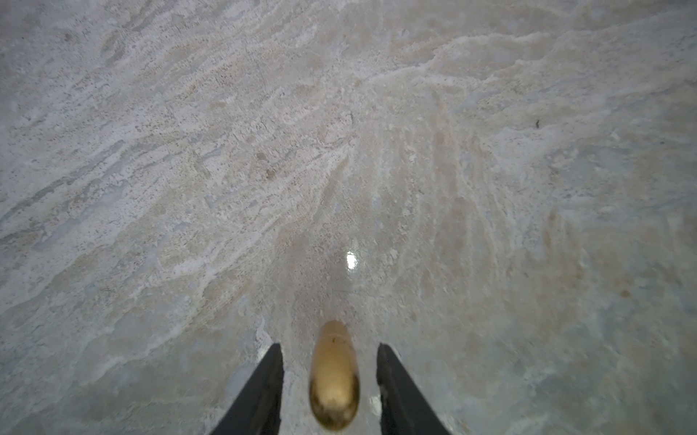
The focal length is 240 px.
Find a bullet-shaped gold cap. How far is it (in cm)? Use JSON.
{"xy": [332, 405], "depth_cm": 6.6}
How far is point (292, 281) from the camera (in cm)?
14.8
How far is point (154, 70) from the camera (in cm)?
17.4
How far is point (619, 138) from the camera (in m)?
0.162
